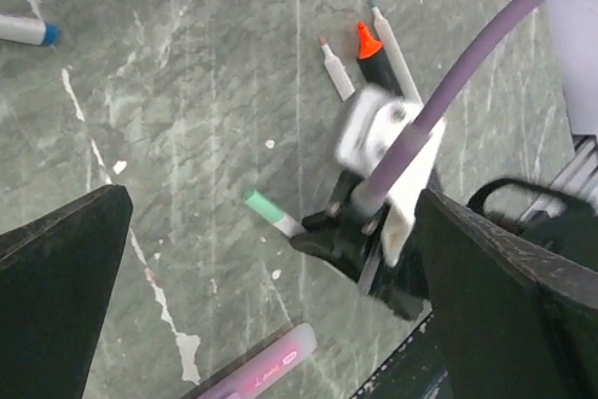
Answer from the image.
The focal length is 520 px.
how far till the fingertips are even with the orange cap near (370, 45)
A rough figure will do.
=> 25 centimetres
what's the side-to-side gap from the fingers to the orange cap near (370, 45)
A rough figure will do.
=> 7 centimetres to the right
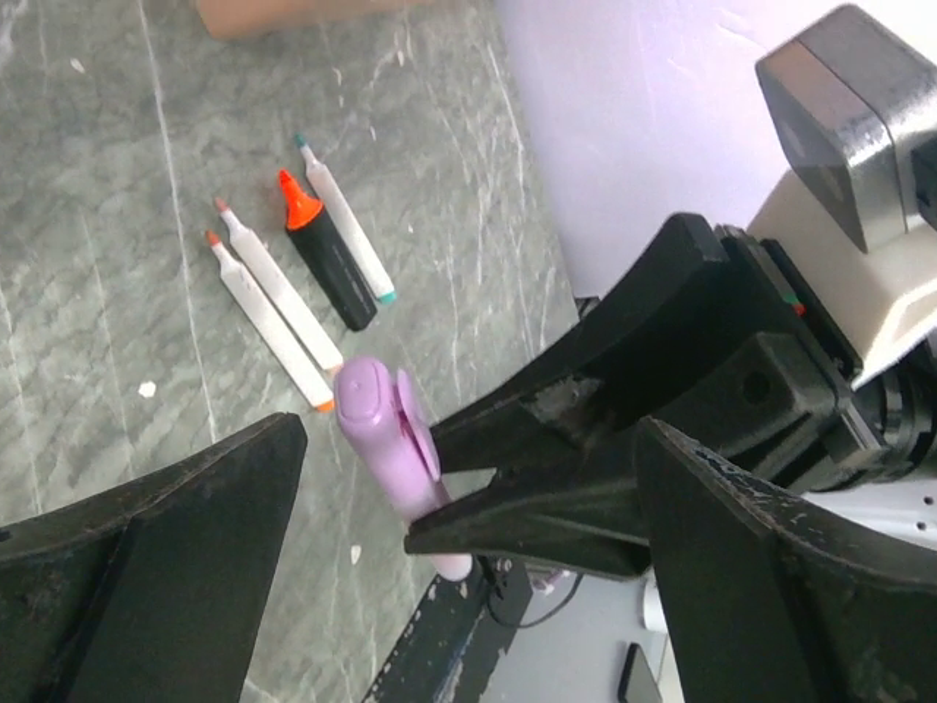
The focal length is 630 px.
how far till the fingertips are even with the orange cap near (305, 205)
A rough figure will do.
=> 19 centimetres
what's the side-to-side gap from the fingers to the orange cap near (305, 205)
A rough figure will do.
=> 9 centimetres to the left
